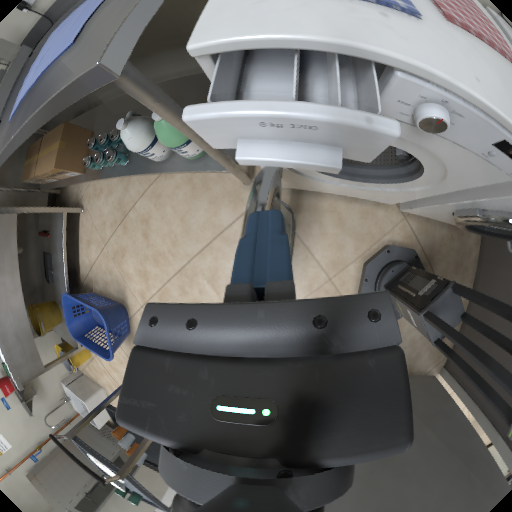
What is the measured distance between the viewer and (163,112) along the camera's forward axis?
0.917ft

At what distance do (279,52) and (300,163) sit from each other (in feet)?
0.687

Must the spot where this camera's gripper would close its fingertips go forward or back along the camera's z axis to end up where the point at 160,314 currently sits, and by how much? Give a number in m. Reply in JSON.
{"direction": "back", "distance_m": 0.057}

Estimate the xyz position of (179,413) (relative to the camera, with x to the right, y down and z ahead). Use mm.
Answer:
(-23, 46, 46)

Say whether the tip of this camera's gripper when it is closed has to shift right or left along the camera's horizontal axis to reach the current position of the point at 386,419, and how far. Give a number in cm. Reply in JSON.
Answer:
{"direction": "right", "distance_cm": 2.5}

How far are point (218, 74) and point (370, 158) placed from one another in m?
0.202

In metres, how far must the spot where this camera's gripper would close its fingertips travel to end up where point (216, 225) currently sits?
0.935

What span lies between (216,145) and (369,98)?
19.6cm

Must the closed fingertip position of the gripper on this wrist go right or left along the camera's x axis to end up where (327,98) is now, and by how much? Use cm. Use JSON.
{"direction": "right", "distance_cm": 8.6}

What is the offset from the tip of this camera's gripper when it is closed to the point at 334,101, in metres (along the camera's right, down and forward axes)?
(0.074, -0.150, 0.037)

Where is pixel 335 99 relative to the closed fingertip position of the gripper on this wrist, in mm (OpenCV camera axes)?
(73, -147, 31)

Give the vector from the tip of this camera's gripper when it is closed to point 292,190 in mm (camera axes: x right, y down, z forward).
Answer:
(164, -296, 813)

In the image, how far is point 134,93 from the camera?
0.671 ft

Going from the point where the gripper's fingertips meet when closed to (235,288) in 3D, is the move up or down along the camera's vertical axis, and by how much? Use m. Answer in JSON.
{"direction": "down", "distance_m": 0.027}

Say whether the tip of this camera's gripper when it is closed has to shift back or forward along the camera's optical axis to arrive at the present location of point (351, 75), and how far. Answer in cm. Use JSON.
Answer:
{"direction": "forward", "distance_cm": 6.7}

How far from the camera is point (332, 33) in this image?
0.342 ft

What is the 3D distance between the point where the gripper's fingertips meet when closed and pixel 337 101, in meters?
0.154

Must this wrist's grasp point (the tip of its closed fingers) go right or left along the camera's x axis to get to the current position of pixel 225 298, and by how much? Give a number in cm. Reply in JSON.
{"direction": "left", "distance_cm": 2.1}

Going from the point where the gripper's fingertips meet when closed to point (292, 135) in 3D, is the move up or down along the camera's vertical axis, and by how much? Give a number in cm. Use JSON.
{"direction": "up", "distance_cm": 11.2}

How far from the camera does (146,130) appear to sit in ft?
1.908
